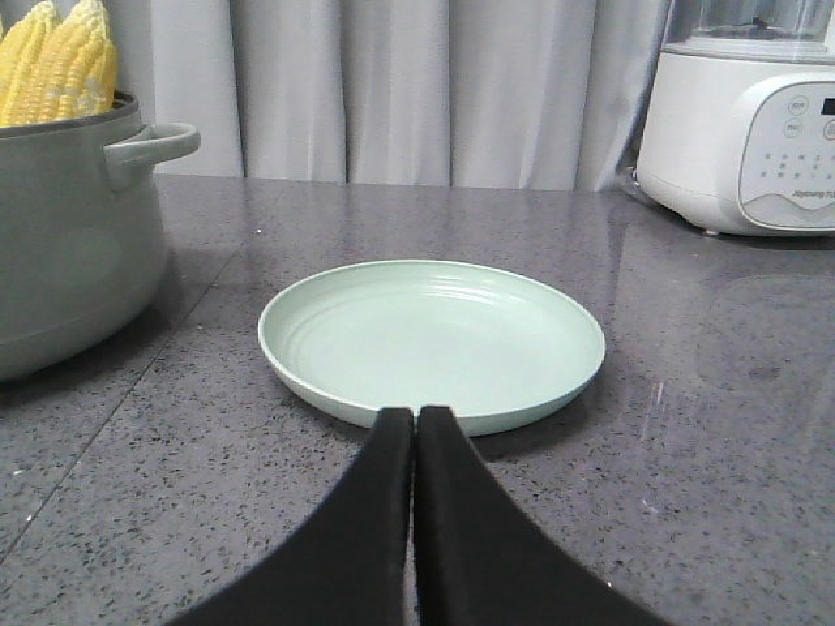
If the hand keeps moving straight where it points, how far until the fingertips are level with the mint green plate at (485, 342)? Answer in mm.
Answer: 261 mm.
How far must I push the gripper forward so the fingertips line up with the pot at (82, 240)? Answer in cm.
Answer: It's 22.4 cm.
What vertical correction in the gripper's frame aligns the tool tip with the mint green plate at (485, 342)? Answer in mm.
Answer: You'd move 101 mm down.
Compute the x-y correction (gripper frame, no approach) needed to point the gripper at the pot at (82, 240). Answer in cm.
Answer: You'd move 16.9 cm left and 2.4 cm down.
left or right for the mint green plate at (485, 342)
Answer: It's right for the mint green plate at (485, 342).
